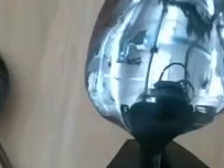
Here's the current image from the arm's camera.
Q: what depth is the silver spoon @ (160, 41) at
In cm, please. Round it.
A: Along the camera's viewing axis, the silver spoon @ (160, 41) is 9 cm out.
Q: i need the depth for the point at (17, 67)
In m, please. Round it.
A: The point at (17, 67) sits 0.19 m from the camera.
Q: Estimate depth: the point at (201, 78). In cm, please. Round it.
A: Along the camera's viewing axis, the point at (201, 78) is 9 cm out.
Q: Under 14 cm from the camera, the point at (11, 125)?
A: Nope.
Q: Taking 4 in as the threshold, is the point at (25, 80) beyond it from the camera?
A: Yep.
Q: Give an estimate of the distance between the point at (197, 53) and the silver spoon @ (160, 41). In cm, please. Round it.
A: The segment joining the point at (197, 53) and the silver spoon @ (160, 41) has a length of 1 cm.
